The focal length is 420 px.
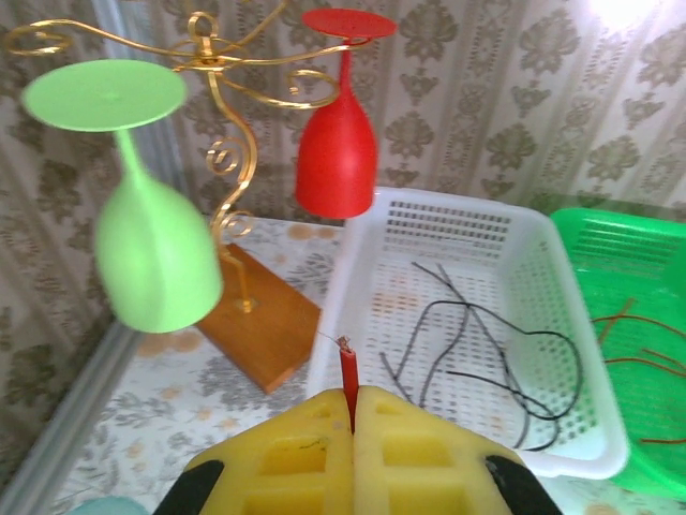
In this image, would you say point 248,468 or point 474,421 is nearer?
point 248,468

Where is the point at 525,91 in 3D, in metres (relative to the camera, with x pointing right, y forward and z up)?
(0.225, 0.522, 0.209)

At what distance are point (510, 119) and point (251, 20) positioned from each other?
35.0cm

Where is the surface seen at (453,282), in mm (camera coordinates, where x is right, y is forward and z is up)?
(151, 589, -34)

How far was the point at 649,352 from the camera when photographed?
1.706ft

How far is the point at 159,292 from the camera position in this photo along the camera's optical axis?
0.945ft

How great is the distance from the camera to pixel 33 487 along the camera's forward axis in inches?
14.98

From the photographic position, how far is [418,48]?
1.645 feet

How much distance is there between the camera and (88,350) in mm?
524

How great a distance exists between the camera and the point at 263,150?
617mm

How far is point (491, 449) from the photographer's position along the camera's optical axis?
2.61 inches

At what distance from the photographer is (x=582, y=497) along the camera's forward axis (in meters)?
0.398

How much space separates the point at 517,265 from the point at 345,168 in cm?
31.7

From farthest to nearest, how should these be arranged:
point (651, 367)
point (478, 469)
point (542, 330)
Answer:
1. point (651, 367)
2. point (542, 330)
3. point (478, 469)

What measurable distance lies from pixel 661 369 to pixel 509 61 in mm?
420

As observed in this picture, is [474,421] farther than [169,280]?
Yes

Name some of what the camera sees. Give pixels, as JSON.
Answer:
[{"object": "green glass", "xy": [151, 258]}, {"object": "red cable", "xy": [348, 370]}, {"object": "red glass", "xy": [336, 161]}]

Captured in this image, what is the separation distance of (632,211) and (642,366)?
0.241 meters
